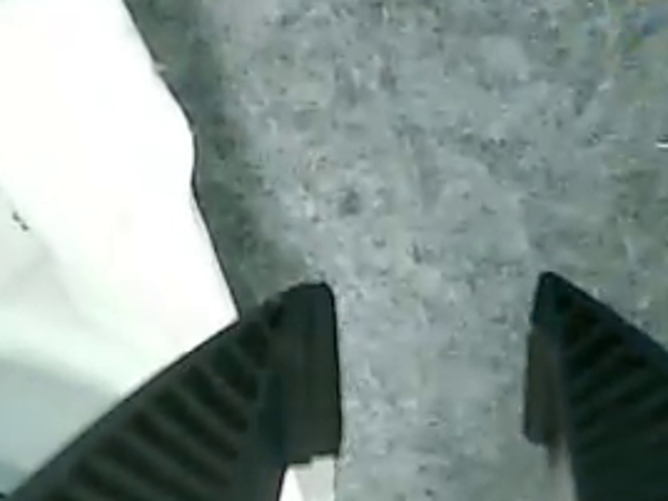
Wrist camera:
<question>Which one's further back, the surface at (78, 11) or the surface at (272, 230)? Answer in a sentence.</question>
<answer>Of the surface at (78, 11) and the surface at (272, 230), the one sitting further away is the surface at (272, 230).</answer>
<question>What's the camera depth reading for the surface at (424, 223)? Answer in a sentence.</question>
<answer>The image puts the surface at (424, 223) at a depth of 207 millimeters.</answer>
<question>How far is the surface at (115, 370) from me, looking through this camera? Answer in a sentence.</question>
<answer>The surface at (115, 370) appears at a camera distance of 195 millimeters.</answer>
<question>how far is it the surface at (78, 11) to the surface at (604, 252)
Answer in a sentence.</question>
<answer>The surface at (78, 11) and the surface at (604, 252) sit about 105 millimeters from each other.</answer>
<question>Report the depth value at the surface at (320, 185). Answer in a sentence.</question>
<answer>From where the picture was taken, the surface at (320, 185) is about 204 millimeters away.</answer>
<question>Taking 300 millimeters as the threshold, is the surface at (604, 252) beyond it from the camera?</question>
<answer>no</answer>
